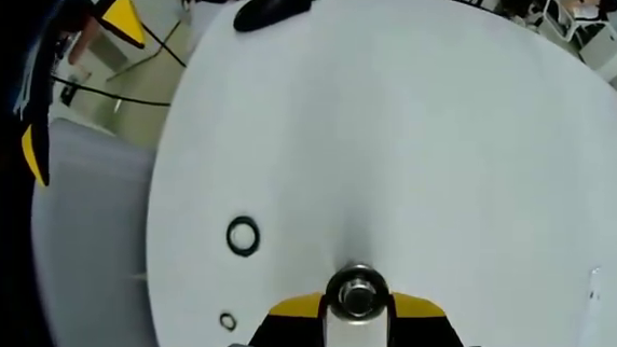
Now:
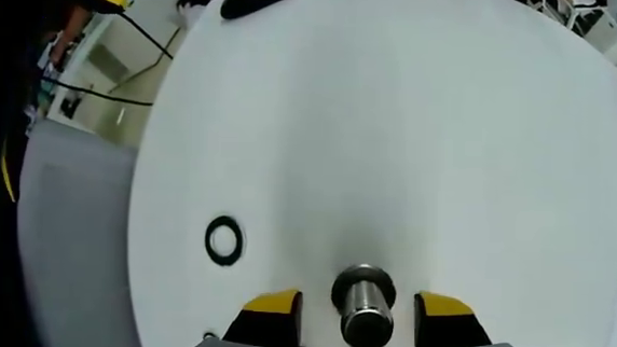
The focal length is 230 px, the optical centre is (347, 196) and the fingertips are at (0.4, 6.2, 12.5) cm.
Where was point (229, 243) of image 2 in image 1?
[248, 238]
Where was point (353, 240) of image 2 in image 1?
[350, 241]
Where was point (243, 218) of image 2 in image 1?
[259, 217]
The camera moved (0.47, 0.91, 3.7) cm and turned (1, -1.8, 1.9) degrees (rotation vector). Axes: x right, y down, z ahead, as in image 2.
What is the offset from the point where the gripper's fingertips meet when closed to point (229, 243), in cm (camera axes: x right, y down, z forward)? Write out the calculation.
Match in image 1: (248, 238)
Lens distortion: too large to triangulate
Depth by eye: about 14.0 cm
Right of the camera: about -8.0 cm
Down from the camera: about 3.2 cm
From the fingertips = (right, down, depth) - fingertips = (-8.0, 3.2, 14.0) - (0.4, 6.2, 12.5) = (-8.4, -3.0, 1.5) cm
Between the fingers? no
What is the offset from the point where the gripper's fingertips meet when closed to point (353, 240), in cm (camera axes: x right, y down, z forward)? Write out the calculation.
Match in image 1: (350, 241)
Lens distortion: small
Without the rotation = (350, 241) rotated by (-1, 1.8, -1.9) degrees = (359, 245)
Disparity in x = 359 - 353 = 6 px, too small to triangulate
Depth by eye: about 13.7 cm
Right of the camera = (x - centre x) * depth / focal length = (353 - 347) * 13.7 / 230 = 0.4 cm
Down from the camera = (y - centre y) * depth / focal length = (240 - 196) * 13.7 / 230 = 2.6 cm
From the fingertips = (right, down, depth) - fingertips = (0.4, 2.6, 13.7) - (0.4, 6.2, 12.5) = (0.0, -3.6, 1.2) cm
Between the fingers? no
